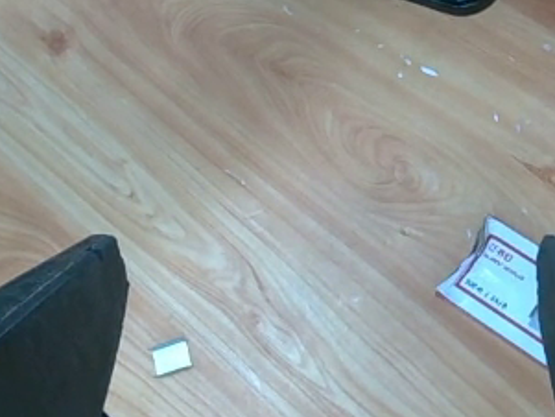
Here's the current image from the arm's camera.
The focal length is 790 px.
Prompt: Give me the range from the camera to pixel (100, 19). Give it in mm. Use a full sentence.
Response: In this image, the depth of pixel (100, 19) is roughly 419 mm.

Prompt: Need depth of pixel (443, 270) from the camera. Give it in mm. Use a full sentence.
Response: The range from the camera to pixel (443, 270) is 336 mm.

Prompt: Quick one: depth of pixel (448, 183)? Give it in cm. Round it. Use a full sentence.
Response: Pixel (448, 183) sits 34 cm from the camera.

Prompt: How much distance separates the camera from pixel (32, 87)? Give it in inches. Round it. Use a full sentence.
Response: In camera coordinates, pixel (32, 87) has a depth of 17 in.

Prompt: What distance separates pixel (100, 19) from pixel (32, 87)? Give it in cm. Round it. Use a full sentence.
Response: Pixel (100, 19) and pixel (32, 87) are 5 cm apart.

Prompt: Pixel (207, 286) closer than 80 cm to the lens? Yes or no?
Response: Yes.

